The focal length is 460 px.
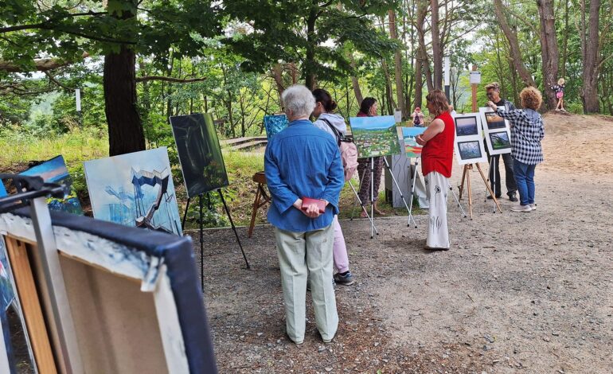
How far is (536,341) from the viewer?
3115mm

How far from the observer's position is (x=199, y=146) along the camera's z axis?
4164 mm

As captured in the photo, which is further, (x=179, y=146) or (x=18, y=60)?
(x=18, y=60)

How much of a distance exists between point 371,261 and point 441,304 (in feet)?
3.92

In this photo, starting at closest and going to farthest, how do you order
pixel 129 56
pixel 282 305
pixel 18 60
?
1. pixel 282 305
2. pixel 18 60
3. pixel 129 56

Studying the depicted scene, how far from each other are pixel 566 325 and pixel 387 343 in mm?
1351

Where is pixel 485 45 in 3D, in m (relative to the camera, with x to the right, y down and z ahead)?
(12.07, -9.54, 30.73)

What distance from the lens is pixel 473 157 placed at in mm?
6770

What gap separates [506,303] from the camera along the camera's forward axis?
146 inches

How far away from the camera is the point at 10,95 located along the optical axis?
11359mm

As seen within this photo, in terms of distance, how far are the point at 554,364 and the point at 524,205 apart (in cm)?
423

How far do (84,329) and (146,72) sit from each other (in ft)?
39.2

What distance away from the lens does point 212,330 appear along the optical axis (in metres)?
3.42

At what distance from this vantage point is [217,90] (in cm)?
2006

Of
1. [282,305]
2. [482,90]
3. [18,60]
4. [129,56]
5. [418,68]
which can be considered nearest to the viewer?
[282,305]

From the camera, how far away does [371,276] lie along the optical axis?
174 inches

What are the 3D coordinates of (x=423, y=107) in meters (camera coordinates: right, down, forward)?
(9.05, -6.11, 35.09)

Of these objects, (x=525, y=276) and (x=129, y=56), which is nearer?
(x=525, y=276)

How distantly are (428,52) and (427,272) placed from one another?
81.3 ft

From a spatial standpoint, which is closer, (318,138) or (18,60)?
(318,138)

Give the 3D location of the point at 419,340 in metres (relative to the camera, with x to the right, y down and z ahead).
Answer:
(0.79, 1.07, 3.19)

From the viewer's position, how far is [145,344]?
0.75m

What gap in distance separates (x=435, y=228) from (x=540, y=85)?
1092 inches
